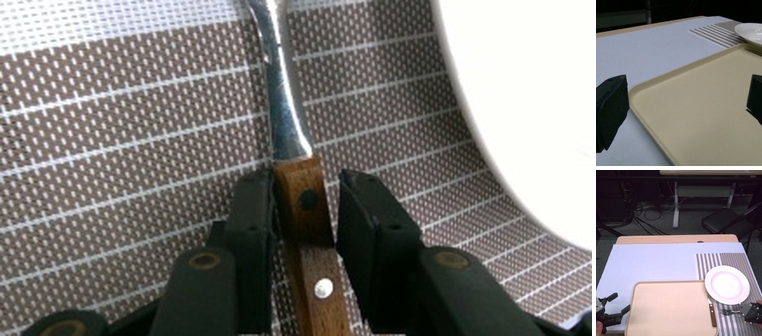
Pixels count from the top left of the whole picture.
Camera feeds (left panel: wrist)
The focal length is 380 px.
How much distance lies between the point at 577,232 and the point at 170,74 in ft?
0.394

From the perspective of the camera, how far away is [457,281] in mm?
64

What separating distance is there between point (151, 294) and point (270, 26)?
0.078m

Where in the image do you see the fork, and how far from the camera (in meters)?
(282, 101), 0.101 meters

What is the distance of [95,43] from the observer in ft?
0.276

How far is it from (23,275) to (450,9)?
0.375 feet

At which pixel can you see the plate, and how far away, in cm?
(547, 82), 13.4 cm

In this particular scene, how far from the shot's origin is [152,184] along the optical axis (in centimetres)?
9.5

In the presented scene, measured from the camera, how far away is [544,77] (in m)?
0.134

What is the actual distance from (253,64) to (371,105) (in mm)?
40

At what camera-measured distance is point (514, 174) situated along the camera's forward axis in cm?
9.7

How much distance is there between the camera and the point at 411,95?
0.406 ft

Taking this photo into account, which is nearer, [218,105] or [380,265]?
[380,265]

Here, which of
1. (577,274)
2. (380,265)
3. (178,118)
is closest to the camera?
(380,265)

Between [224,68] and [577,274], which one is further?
[577,274]

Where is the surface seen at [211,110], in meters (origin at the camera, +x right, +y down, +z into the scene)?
(-0.022, -0.015, 0.098)

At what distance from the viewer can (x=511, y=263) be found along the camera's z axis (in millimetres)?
160

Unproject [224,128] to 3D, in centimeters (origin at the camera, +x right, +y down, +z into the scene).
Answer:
(-1.9, -1.1, 10.0)

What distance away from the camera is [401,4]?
0.116 meters
